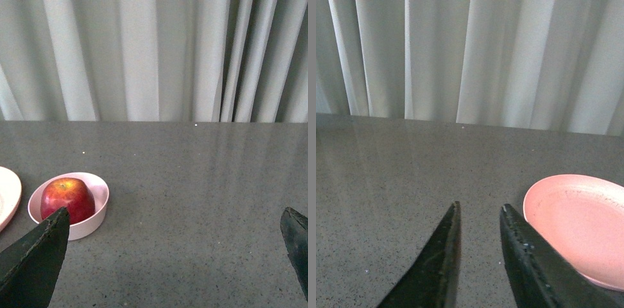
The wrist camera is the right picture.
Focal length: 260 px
[INFO] TCP correction for the plate at x=597, y=227: 0.217 metres right; 0.229 metres down
[INFO] remaining gripper advance to the plate at x=597, y=227: 0.217 metres
